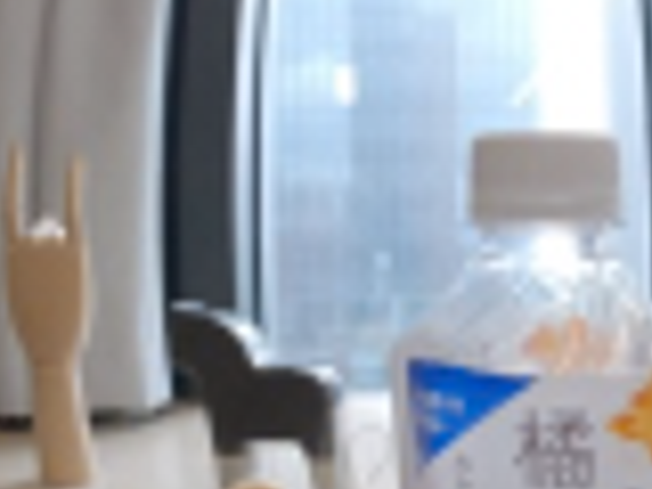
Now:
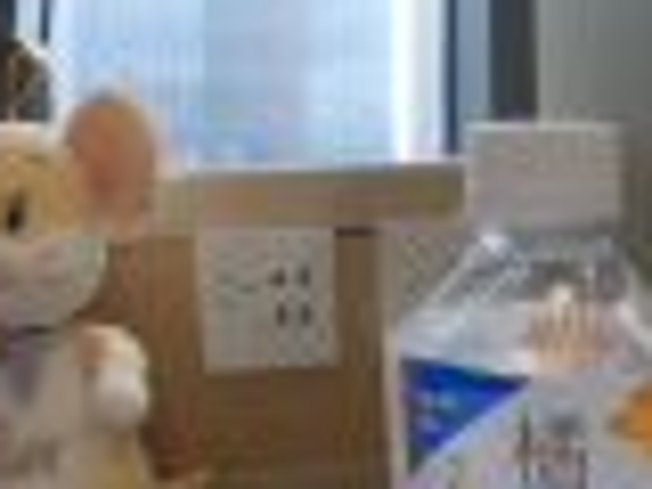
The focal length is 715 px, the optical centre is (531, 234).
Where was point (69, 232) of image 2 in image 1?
out of view
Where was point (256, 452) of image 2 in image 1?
out of view
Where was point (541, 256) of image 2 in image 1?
moved
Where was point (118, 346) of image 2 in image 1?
out of view
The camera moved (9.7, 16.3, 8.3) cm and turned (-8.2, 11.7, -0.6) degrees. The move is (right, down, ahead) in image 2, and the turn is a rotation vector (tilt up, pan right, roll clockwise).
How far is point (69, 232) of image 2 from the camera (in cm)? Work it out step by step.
Same point in image 1: out of view, so can't triangulate
Estimated depth ≈ 29.9 cm
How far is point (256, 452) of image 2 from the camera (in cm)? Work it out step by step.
Same point in image 1: out of view, so can't triangulate
Estimated depth ≈ 42.6 cm
